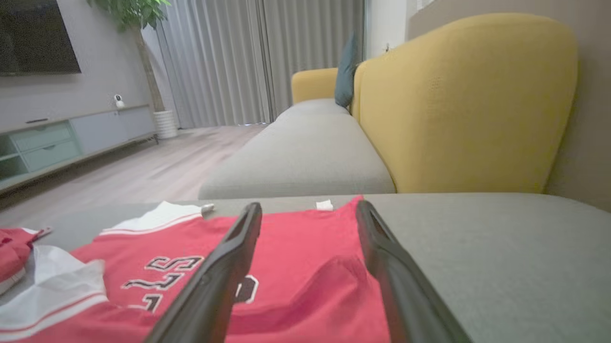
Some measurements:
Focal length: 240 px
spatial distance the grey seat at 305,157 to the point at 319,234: 42 centimetres.
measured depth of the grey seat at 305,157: 70 centimetres.
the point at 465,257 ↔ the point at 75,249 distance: 52 centimetres.
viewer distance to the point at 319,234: 31 centimetres.
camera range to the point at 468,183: 51 centimetres.
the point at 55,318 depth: 21 centimetres.
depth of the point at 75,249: 33 centimetres.
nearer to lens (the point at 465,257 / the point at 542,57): The point at 465,257.
